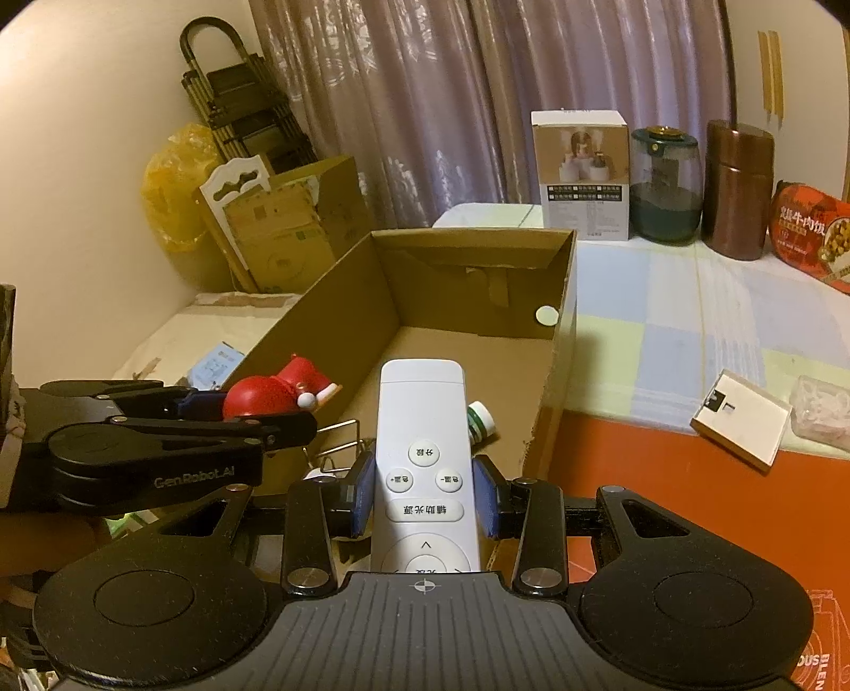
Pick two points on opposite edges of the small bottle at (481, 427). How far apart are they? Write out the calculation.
Actual size ≈ 3.6 cm
Endpoints: (477, 401), (484, 443)
Apparent size = √((484 - 477)² + (443 - 401)²) = 43 px
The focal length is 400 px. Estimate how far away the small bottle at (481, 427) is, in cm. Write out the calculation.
Depth = focal length · actual size / apparent size = 400 · 3.6 / 43 = 33.5 cm
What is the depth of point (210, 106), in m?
1.213
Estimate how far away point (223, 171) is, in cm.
117.3
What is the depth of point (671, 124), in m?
0.950
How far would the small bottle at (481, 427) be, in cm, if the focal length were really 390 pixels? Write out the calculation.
Depth = focal length · actual size / apparent size = 390 · 3.6 / 43 = 32.7 cm
